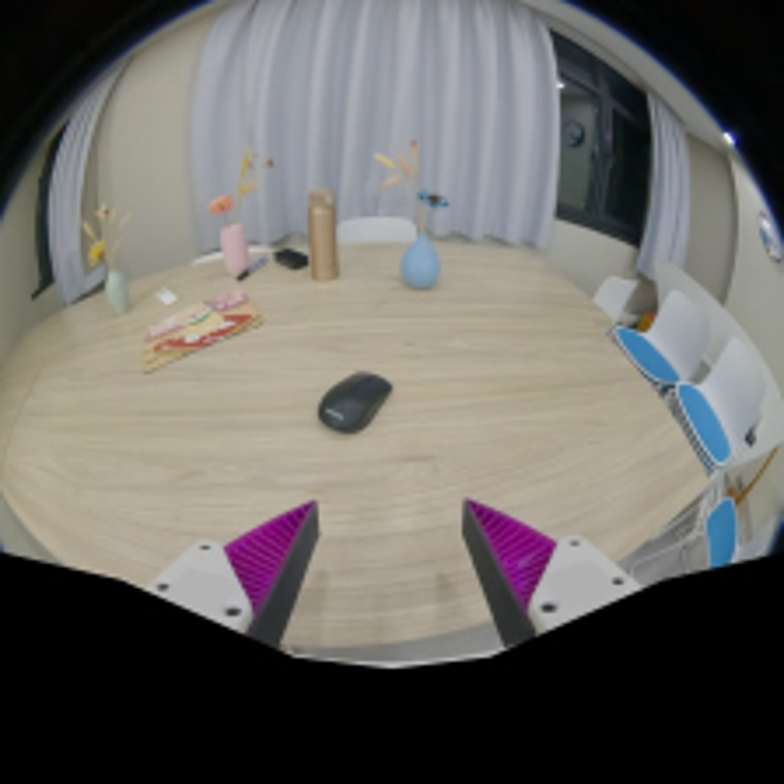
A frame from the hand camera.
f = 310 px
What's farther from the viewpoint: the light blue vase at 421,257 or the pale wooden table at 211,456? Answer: The light blue vase is farther.
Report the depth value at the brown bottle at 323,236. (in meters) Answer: Close to 0.599m.
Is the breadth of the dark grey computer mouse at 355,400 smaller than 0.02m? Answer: no
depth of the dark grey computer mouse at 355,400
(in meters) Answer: Close to 0.355m.
